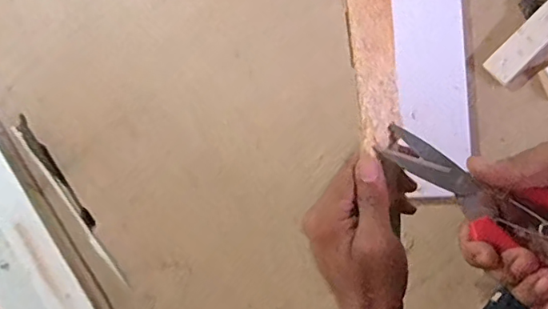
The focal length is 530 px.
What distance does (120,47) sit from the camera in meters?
0.952

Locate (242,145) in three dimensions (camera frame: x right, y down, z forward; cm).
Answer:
(-4.2, -1.7, 84.3)

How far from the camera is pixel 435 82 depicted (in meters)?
0.732

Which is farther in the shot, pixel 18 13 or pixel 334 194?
pixel 18 13

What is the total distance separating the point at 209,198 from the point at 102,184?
175mm

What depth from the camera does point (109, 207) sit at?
88.9 centimetres

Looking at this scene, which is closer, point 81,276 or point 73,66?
point 81,276

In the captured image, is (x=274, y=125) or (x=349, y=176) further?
(x=274, y=125)

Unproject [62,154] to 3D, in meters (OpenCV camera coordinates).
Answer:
(-0.319, -0.007, 0.933)

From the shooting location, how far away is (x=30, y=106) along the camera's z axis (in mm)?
966

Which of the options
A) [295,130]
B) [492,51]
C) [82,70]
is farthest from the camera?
[82,70]

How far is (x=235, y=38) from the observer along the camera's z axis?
88.4cm

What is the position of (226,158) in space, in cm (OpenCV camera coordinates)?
(-6.4, 0.4, 84.5)

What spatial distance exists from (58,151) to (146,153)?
143 mm

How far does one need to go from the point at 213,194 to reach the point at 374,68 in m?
0.523

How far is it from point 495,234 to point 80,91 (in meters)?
0.784

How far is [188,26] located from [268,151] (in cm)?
26.3

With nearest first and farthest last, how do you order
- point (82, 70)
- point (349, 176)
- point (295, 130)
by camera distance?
point (349, 176), point (295, 130), point (82, 70)

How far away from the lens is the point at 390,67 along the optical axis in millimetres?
364

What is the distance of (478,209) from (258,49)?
0.577m

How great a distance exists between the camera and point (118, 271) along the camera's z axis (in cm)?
84.5

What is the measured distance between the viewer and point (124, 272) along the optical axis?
84.4 centimetres

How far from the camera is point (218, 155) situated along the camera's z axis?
2.790 feet
